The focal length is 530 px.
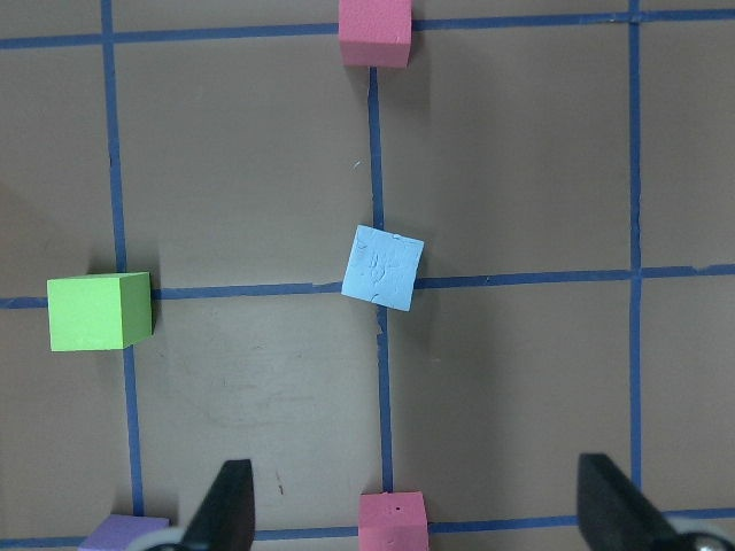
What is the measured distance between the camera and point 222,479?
0.435ft

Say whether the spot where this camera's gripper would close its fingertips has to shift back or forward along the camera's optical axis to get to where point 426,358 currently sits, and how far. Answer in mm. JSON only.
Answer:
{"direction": "forward", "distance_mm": 345}

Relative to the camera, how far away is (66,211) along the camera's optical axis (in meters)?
0.493

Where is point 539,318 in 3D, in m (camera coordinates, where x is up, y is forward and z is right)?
(-0.039, 0.503, 0.159)

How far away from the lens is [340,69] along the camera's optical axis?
0.487 metres

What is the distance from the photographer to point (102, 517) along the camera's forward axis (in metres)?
0.513

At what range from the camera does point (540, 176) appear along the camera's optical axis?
0.494m

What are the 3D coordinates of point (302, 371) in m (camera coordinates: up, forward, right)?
(-0.089, 0.505, -0.064)

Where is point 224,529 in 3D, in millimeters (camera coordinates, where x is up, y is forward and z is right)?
(-56, 118, -32)

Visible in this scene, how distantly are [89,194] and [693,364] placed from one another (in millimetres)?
590

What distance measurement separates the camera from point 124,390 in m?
0.505

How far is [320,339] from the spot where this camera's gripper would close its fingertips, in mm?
348

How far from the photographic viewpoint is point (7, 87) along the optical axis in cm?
48.5

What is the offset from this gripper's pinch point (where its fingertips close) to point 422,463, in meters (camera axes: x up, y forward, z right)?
(-0.121, 0.352, 0.037)

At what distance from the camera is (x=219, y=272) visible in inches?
19.61

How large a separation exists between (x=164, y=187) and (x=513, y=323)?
349 millimetres

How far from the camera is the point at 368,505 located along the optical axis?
49.6cm

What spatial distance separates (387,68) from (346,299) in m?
0.215

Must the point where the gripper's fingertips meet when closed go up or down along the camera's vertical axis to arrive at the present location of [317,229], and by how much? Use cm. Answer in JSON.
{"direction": "up", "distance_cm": 10.3}

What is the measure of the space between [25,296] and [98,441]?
153 millimetres

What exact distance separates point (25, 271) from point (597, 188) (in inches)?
21.22

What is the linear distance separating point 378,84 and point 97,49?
258 mm
